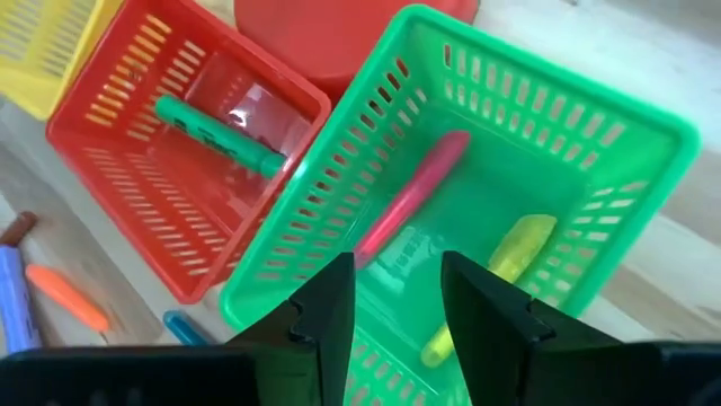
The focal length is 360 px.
(1) what correction lines the end effector up with the red bin seen at <107, 107>? horizontal and vertical
Solution: left by 6.9 inches, up by 1.3 inches
(2) Calculate the tool-frame translation, excluding approach, that aligns the gripper with the yellow-green marker seen at <508, 265>.
Solution: right by 2.1 inches, down by 1.1 inches
(3) What is the Euclidean distance from the gripper fingertips to the green bin seen at <631, 113>?
Solution: approximately 3.4 inches
(4) By how much, and which way, is the pink marker seen at <411, 197> off to the side of the gripper?
Solution: right by 0.4 inches
(5) What's the along-axis gap between the gripper tips and the yellow-green marker seen at <508, 265>?
Solution: approximately 1.9 inches
(6) What is the projected distance from the fingertips to the red bin seen at <107, 107> along the approach direction?
Solution: approximately 5.3 inches
